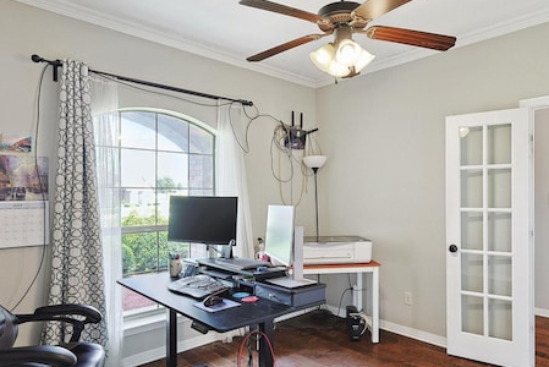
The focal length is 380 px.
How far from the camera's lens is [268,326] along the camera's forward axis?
6.53 feet

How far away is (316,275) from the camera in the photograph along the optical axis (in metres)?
4.28

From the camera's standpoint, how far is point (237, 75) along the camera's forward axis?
12.4ft

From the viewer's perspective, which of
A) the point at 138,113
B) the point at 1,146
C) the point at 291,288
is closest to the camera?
the point at 291,288

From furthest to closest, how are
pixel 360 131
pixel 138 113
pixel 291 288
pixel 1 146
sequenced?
pixel 360 131, pixel 138 113, pixel 1 146, pixel 291 288

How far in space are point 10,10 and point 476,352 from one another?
4139mm

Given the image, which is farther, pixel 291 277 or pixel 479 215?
pixel 479 215

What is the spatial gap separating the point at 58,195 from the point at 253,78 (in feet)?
6.81

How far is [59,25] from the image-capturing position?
282 cm

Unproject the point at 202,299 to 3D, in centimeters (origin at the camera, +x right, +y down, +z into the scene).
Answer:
(-41, 67, 222)

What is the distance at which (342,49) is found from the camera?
189 centimetres

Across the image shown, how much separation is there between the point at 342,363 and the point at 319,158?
204 cm

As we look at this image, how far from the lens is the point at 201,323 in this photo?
1.89 metres

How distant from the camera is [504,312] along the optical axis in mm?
2842

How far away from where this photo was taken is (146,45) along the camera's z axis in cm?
321

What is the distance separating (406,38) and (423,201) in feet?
5.96

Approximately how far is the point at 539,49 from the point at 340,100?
1919mm

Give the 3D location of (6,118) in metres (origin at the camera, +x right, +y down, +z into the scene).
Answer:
(-1.69, -0.41, 2.61)

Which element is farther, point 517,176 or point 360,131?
point 360,131

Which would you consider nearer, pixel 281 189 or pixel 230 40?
pixel 230 40

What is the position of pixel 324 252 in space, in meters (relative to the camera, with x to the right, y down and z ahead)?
(0.47, 0.64, 3.47)

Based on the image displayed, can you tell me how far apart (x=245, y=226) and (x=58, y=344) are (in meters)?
1.65

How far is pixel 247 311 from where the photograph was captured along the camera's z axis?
6.62ft
